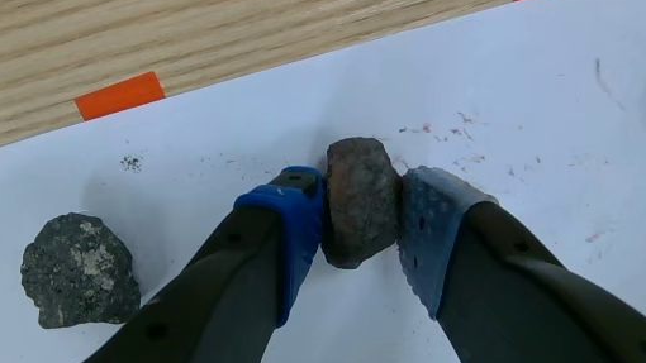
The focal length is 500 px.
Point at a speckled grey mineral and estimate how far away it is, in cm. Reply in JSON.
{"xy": [80, 270], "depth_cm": 11.0}
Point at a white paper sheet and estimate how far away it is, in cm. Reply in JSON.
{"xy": [606, 47], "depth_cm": 11.7}
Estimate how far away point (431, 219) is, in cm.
12.5
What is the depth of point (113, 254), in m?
0.116
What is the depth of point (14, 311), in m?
0.130
